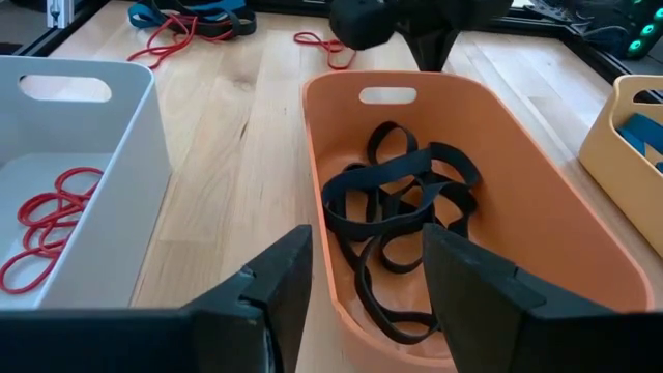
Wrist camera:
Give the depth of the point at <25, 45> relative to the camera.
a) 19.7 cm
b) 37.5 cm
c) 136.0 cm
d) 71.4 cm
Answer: b
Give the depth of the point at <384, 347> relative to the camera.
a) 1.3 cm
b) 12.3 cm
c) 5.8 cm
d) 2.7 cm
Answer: b
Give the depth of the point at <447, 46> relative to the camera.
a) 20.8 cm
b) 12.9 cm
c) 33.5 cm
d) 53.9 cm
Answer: c
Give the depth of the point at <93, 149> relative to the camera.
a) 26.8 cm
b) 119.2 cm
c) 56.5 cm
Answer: a
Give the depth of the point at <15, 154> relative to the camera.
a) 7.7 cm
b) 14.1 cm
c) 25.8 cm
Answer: c
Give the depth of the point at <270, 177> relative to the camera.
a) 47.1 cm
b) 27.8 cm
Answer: b
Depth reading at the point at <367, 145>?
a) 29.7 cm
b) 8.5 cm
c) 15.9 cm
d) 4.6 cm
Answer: a
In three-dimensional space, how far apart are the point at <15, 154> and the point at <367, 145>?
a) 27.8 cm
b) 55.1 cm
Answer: a
